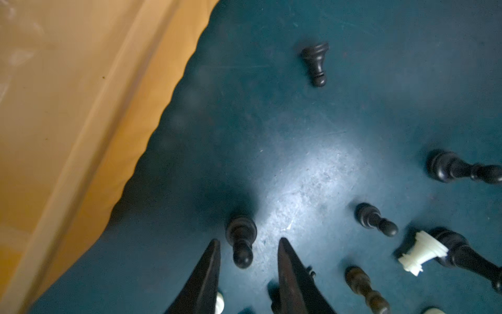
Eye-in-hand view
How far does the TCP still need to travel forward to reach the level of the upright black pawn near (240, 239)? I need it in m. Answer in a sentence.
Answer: Projected onto the approach axis, the distance from the fingertips to the upright black pawn near (240, 239) comes to 0.009 m.
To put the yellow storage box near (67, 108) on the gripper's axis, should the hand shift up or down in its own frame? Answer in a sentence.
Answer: In the gripper frame, pointing straight at the yellow storage box near (67, 108) requires the gripper to move up.
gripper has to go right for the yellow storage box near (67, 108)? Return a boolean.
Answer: False
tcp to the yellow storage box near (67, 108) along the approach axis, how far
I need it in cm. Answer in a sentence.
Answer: To be level with the yellow storage box near (67, 108), the gripper must still advance 4.0 cm.
